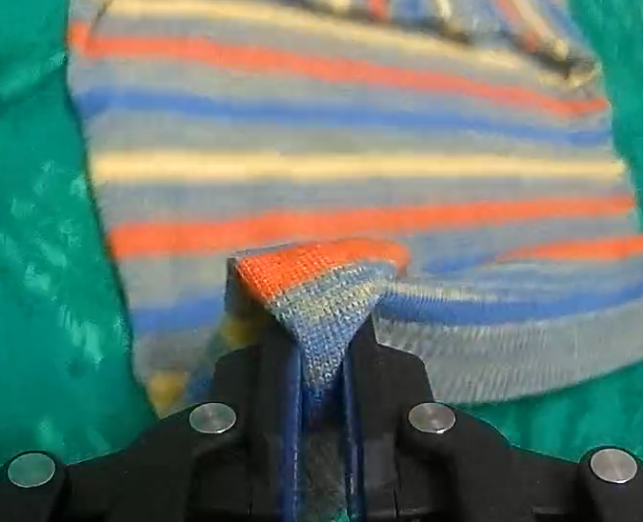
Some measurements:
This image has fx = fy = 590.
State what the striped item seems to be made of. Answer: Knitted fabric
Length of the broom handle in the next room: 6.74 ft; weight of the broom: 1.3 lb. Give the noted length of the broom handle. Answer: 6.74 ft
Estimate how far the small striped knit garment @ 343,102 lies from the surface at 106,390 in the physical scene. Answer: Approx. 16.5 centimeters.
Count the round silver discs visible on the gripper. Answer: Four
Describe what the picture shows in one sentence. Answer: A black gripper pinches the edge of a striped knit fabric item in grey, orange, blue and pale yellow, lying on a shiny green cloth.
